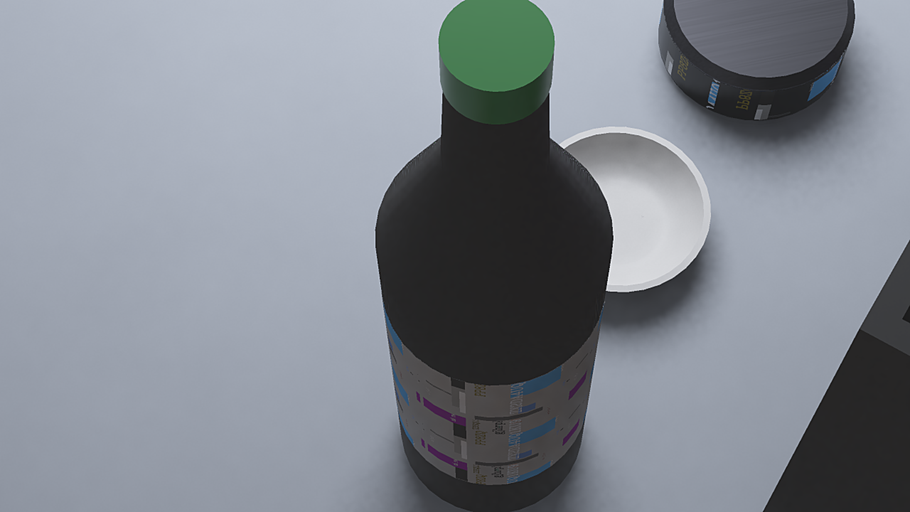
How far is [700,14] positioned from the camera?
75.2cm

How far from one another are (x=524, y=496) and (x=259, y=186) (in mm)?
189

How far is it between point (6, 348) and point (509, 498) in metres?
0.227

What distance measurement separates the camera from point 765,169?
29.87 inches

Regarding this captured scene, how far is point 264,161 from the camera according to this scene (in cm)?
76.4

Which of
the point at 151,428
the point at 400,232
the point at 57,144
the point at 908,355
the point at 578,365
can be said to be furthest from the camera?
the point at 57,144

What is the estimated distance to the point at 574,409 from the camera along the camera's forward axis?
622 mm

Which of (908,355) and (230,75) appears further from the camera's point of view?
(230,75)

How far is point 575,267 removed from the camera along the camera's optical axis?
51.9 cm

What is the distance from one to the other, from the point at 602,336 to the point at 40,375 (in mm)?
240

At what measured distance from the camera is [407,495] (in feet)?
2.291

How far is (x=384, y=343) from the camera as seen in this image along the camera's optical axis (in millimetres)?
727

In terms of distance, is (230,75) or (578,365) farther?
(230,75)

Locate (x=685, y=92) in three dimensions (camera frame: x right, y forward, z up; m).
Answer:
(0.104, 0.770, 0.074)

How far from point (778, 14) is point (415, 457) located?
25.6cm

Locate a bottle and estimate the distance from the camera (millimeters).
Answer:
(493, 272), 505 millimeters

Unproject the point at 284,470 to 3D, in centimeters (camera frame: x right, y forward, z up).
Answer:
(-7.1, 70.3, -8.9)

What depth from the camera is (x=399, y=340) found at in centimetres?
56.7
